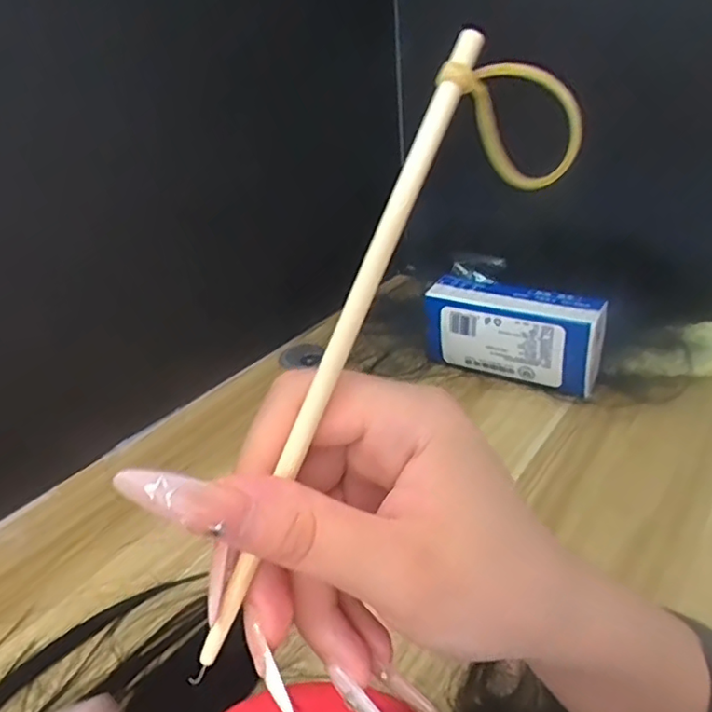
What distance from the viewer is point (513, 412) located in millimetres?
612

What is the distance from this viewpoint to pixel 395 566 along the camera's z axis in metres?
0.15

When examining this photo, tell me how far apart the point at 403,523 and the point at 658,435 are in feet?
1.73

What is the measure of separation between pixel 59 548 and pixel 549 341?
0.48 metres

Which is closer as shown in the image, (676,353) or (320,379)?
(320,379)

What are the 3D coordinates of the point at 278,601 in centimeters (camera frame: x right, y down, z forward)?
(-2.1, 6.6, 16.4)

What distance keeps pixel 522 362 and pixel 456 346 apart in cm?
7.5

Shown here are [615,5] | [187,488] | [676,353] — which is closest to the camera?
[187,488]

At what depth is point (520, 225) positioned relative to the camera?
0.77 m

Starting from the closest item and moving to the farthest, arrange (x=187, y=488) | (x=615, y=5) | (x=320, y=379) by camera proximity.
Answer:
(x=187, y=488) < (x=320, y=379) < (x=615, y=5)

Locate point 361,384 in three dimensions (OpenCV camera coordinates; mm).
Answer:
(1, 8, 165)

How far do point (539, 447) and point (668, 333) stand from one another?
23.4cm

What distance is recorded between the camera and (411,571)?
153 millimetres

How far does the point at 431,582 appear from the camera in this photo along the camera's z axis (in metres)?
0.15

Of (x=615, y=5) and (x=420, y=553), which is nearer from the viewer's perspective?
(x=420, y=553)

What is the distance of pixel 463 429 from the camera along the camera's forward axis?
170 mm

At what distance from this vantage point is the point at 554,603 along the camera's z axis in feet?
0.58

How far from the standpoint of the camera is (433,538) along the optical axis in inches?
6.22

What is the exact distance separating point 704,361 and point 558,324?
0.531 ft

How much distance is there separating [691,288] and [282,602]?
66.5 cm

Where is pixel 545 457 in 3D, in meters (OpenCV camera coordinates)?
(0.169, 0.090, 0.546)

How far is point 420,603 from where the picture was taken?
0.508 ft

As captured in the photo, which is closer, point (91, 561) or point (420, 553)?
point (420, 553)
